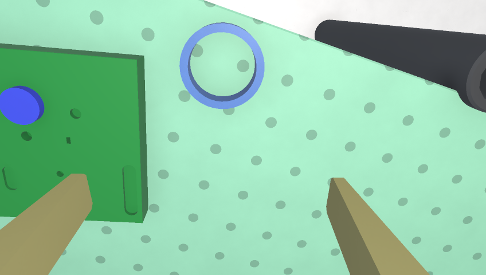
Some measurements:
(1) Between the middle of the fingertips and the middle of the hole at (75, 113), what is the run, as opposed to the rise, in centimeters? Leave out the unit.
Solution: 17.1
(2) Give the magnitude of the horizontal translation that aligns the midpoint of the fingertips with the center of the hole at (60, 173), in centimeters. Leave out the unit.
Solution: 23.2
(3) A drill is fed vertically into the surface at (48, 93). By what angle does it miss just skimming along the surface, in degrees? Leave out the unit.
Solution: 90
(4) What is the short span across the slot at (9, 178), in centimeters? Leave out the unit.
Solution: 1.4
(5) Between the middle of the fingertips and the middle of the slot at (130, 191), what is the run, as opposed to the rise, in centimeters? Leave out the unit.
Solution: 18.9
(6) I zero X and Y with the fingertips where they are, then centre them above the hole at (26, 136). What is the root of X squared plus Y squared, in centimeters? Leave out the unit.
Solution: 23.6
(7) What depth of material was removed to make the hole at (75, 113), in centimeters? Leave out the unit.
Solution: 0.6
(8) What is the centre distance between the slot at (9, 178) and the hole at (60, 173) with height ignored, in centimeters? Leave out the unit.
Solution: 6.0
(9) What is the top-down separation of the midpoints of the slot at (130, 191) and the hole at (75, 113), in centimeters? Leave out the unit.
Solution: 11.2
